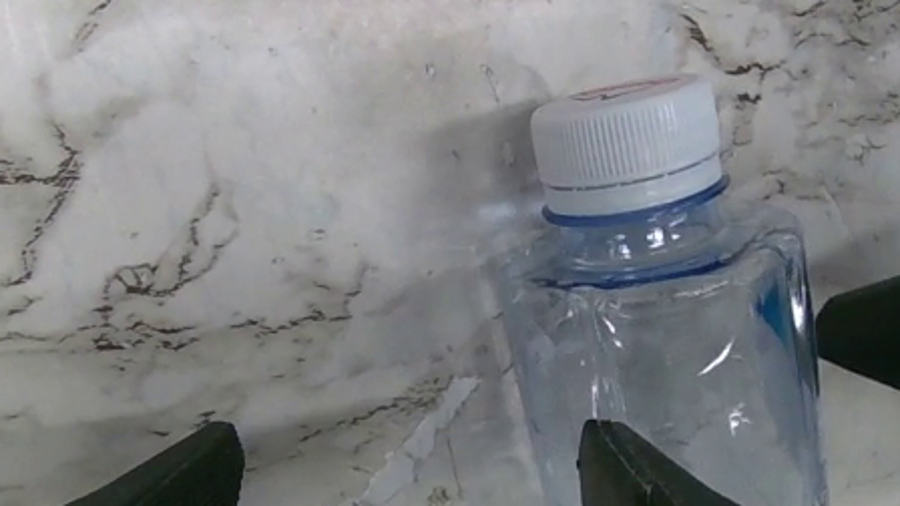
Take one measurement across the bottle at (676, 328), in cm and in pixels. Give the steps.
Actual size ≈ 5.9 cm
Opposite edges: (514, 362), (808, 302)
Size in pixels = sqrt((808 - 514)^2 + (362 - 302)^2) = 300 px
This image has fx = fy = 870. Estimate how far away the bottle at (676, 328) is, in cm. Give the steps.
Depth = focal length * actual size / size in pixels = 870 * 5.9 / 300 = 17.1 cm
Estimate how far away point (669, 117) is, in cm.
14.7
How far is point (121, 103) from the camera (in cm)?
14.6
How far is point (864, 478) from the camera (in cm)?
24.9
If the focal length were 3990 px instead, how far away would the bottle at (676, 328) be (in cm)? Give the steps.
Depth = focal length * actual size / size in pixels = 3990 * 5.9 / 300 = 78.5 cm
